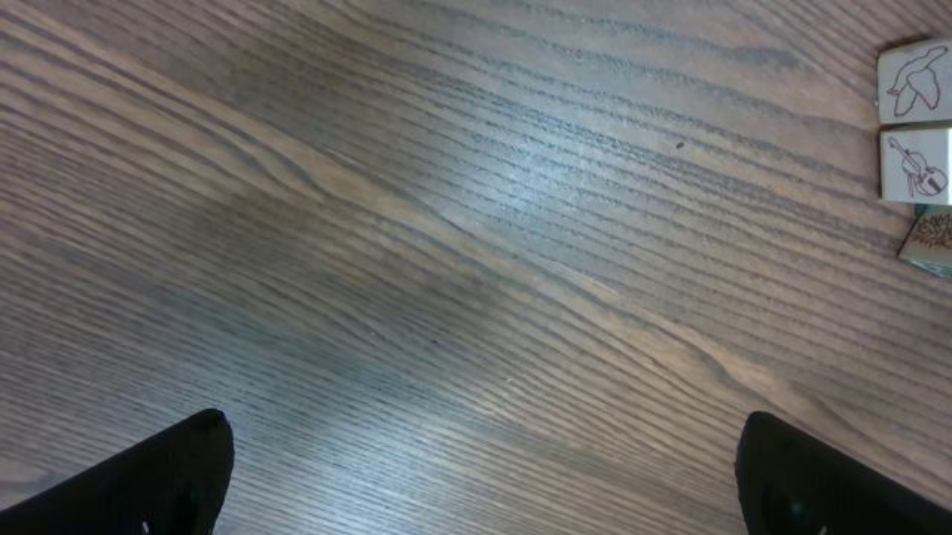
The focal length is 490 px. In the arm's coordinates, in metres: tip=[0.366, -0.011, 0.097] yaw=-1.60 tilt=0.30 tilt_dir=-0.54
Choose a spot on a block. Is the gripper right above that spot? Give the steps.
Block: pixel (917, 64)
Spot straight below the gripper: (436, 300)
Error right in the image ≈ 0.184 m
Error up in the image ≈ 0.094 m
Image right, in the arm's axes = (cos(yaw), sin(yaw)) = (cos(-1.60), sin(-1.60)) = (-0.029, -1.000)
Image up, in the arm's axes = (-sin(yaw), cos(yaw)) = (1.000, -0.029)
Move = error right × image right + error up × image up = 0.184 × (-0.029, -1.000) + 0.094 × (1.000, -0.029) = (0.089, -0.187) m
New position = tip + move = (0.366, -0.011) + (0.089, -0.187) = (0.455, -0.198) m
Distance to move = √(0.089² + (-0.187)²) = 0.207 m
Lined up (within 0.02 m)? 0.207 ≥ 0.02, so no
